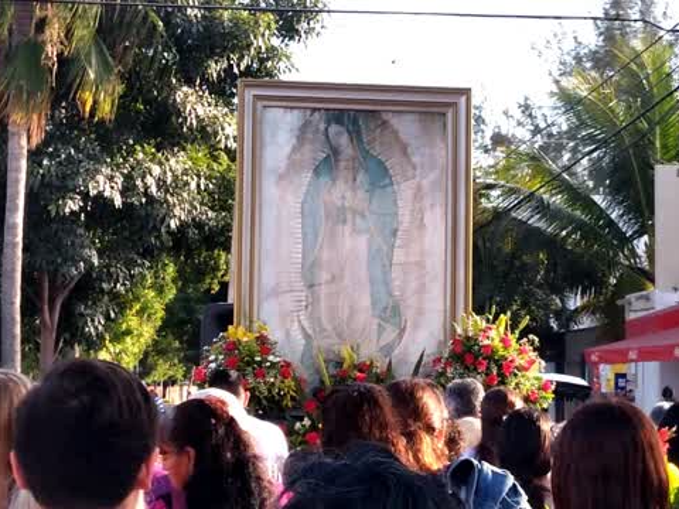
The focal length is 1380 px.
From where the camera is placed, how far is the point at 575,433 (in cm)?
383

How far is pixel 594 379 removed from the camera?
27.7 metres

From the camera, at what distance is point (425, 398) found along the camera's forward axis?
5872 mm

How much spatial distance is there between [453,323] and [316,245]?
1.46m

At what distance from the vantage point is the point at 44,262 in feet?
68.8

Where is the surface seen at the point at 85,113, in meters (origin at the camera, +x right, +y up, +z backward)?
(-3.42, 1.90, -18.66)

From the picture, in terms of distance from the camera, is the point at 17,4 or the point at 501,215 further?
the point at 501,215

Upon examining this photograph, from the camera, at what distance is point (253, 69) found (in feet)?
74.4

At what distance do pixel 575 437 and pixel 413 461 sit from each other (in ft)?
5.43

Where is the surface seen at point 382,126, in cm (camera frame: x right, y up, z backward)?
(41, 120, -1295)

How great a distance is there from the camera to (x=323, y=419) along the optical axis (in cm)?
549

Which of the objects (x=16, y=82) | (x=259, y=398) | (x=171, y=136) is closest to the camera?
(x=259, y=398)

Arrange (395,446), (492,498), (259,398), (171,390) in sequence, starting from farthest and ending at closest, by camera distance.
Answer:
(171,390) > (259,398) > (395,446) > (492,498)

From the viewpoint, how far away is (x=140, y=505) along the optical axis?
2808 mm

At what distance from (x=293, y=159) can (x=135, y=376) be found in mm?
9990

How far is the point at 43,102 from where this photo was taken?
1798cm

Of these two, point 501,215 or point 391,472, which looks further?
point 501,215

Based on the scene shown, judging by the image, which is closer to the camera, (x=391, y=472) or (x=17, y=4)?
(x=391, y=472)

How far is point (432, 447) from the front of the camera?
565cm

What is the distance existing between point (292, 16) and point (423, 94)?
10.6m

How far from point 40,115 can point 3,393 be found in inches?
556

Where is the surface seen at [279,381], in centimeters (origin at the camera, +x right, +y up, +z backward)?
(-50, -105, -1145)

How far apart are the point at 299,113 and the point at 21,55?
644 centimetres
